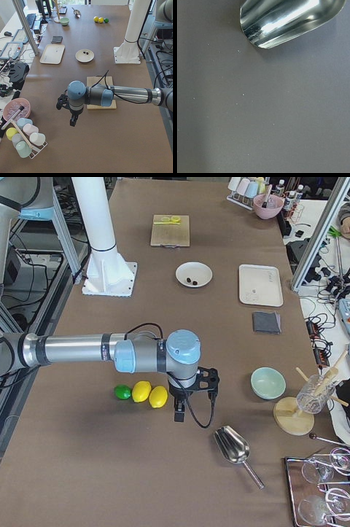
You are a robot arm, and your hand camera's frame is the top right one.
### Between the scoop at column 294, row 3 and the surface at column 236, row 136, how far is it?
20.2cm

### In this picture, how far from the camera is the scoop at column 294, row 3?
31.7cm

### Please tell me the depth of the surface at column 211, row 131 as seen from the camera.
33.7cm

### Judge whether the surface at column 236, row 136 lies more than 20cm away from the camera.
yes

